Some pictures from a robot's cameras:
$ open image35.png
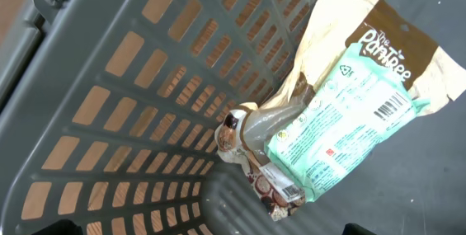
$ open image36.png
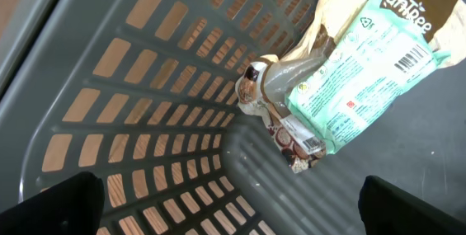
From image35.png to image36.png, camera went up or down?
Down.
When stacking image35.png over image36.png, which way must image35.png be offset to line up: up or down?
Up.
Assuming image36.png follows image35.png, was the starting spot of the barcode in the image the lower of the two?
Yes.
